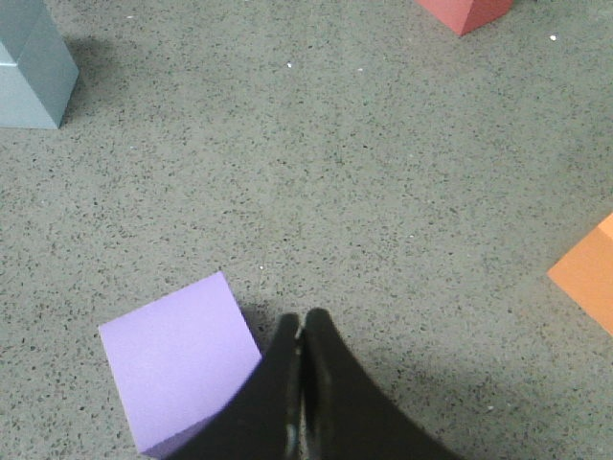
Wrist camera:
Q: I'd like the distance from the camera to the light purple cube at (177, 356).
A: 21.1 centimetres
Q: Let me know the depth of the spot at pixel (123, 59).
A: 38.8 centimetres
Q: camera distance: the spot at pixel (509, 272) less than the spot at pixel (604, 34)? True or false?
A: true
Q: Estimate the camera's range to the spot at pixel (109, 435).
A: 24.9 centimetres
Q: Camera distance of the spot at pixel (188, 432)?
A: 20.2 centimetres
